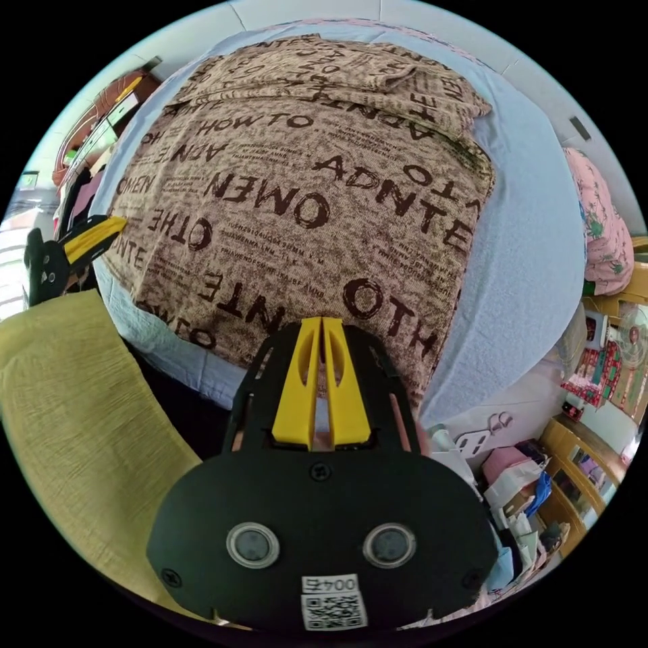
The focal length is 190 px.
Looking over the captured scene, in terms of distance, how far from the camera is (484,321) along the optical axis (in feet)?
0.565

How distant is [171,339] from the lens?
0.205m

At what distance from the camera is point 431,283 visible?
0.546ft

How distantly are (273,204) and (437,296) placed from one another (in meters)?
0.190

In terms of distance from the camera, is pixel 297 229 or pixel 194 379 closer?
pixel 297 229

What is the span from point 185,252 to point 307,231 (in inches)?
5.95

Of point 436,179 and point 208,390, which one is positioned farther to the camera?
point 208,390

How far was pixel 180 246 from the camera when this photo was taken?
0.178 metres

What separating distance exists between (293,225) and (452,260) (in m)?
0.160

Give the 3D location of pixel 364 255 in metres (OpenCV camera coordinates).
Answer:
(0.037, -0.065, 0.162)

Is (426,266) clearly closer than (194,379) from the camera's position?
Yes

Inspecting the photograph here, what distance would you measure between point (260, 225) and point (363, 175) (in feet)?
0.388

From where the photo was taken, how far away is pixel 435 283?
0.165 m

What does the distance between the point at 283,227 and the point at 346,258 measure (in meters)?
0.071

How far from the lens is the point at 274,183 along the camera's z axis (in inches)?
6.28

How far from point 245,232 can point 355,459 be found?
8.11 inches

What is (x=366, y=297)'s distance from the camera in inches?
6.58

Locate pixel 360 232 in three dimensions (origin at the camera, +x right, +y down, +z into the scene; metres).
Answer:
(0.033, -0.088, 0.161)

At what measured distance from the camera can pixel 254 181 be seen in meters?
0.160

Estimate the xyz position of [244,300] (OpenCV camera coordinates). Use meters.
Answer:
(-0.083, -0.027, 0.182)

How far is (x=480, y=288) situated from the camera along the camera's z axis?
16.6cm
